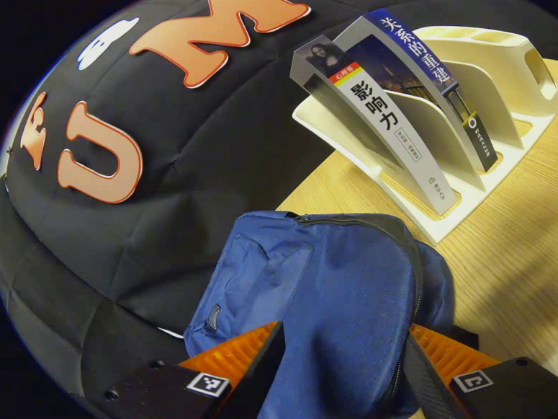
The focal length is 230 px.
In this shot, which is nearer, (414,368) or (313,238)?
(414,368)

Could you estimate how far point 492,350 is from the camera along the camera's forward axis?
8.7cm

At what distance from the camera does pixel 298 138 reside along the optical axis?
590mm

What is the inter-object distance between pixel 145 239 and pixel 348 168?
65.0 centimetres

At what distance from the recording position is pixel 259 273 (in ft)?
1.084

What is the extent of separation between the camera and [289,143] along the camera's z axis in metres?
0.592

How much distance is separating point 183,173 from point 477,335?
2.207ft

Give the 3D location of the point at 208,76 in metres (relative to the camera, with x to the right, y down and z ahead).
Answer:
(-0.184, -0.348, 0.436)

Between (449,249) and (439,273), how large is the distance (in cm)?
4.5

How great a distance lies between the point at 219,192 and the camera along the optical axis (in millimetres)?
642

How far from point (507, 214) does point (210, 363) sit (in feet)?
0.908

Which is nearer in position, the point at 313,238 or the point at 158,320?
the point at 313,238

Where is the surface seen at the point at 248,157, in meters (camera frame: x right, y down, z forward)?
(-0.086, -0.155, 0.595)

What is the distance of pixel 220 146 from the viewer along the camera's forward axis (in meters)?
0.560

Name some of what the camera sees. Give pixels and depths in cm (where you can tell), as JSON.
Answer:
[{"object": "shelf", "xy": [452, 141], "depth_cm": 16.2}, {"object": "zipped bag", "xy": [333, 312]}]

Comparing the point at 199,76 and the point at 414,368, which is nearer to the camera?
the point at 414,368

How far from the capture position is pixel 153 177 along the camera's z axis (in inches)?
22.34

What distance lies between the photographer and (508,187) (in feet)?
0.499
